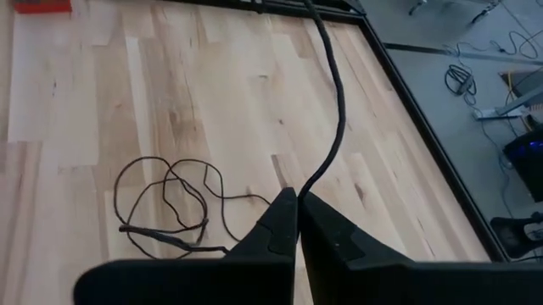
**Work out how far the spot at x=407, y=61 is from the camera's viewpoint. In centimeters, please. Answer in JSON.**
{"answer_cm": 221.9}

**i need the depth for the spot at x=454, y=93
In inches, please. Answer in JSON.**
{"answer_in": 89.0}

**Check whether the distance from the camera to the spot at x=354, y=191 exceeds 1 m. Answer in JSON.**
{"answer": false}

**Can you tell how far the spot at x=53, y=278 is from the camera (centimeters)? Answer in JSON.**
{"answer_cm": 26.3}

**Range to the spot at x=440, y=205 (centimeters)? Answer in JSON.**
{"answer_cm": 50.3}

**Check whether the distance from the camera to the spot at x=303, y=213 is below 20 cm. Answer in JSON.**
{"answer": true}

